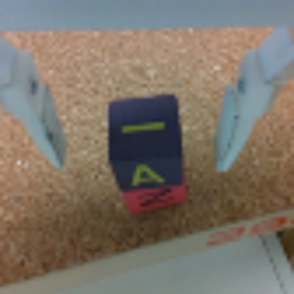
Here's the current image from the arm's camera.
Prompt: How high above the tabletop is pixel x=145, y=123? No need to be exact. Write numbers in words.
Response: seven centimetres

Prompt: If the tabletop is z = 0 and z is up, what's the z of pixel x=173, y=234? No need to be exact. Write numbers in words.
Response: zero centimetres

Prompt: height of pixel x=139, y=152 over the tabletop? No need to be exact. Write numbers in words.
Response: seven centimetres

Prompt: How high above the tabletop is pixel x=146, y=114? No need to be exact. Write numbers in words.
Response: seven centimetres

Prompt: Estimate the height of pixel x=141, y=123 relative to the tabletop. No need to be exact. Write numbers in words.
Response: seven centimetres

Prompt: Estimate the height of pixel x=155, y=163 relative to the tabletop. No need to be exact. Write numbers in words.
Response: six centimetres

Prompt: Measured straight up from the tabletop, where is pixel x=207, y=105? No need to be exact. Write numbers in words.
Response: zero centimetres

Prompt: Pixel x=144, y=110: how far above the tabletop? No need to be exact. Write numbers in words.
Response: seven centimetres

